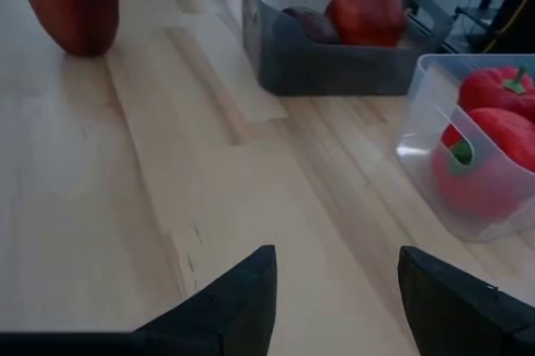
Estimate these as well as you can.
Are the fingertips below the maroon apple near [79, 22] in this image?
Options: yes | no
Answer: yes
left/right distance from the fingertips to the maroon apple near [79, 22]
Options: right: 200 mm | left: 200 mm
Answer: left: 200 mm
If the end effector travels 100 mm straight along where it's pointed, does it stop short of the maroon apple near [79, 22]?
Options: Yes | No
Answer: Yes
